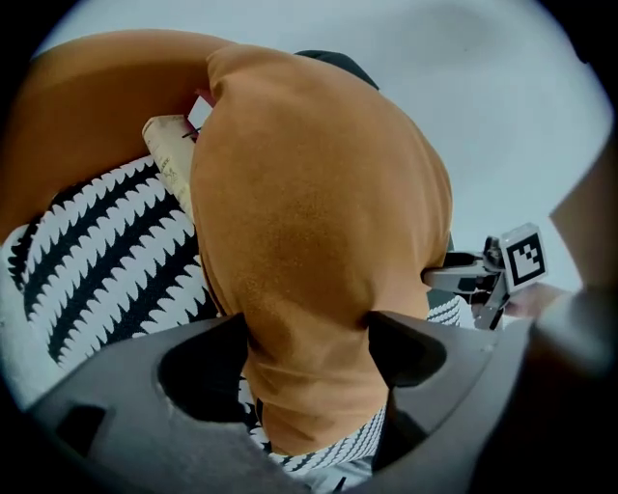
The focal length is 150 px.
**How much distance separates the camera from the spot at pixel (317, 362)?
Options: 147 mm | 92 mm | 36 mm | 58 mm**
92 mm

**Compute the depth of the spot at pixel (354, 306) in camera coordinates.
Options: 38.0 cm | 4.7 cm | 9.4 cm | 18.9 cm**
9.4 cm

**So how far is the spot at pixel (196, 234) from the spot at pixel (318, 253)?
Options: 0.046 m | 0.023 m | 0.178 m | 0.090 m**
0.178 m

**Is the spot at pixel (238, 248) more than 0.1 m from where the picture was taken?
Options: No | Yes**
No

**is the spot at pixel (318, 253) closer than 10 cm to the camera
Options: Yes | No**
Yes

